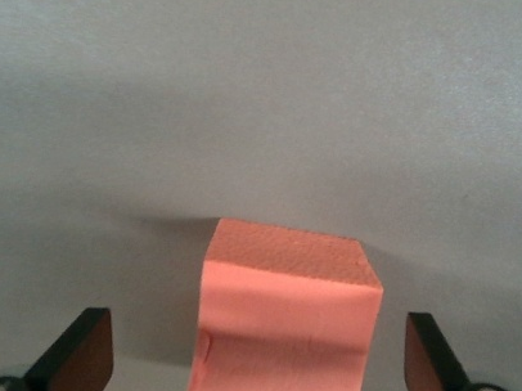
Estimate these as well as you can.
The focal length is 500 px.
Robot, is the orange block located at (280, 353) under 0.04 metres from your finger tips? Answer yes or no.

Yes

